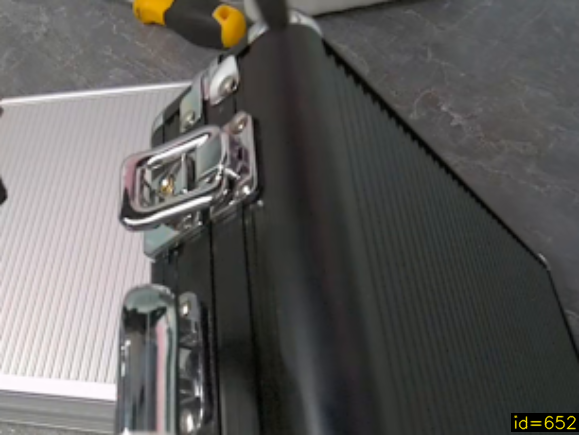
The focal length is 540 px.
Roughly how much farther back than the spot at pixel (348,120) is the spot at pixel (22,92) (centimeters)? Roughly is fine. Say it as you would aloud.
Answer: thirty centimetres
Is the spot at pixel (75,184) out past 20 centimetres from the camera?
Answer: yes
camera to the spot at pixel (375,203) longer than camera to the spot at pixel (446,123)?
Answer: no
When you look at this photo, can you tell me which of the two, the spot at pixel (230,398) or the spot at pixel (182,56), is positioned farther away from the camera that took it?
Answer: the spot at pixel (182,56)
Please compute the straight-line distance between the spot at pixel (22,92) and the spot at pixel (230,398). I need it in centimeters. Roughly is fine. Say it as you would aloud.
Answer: forty-four centimetres
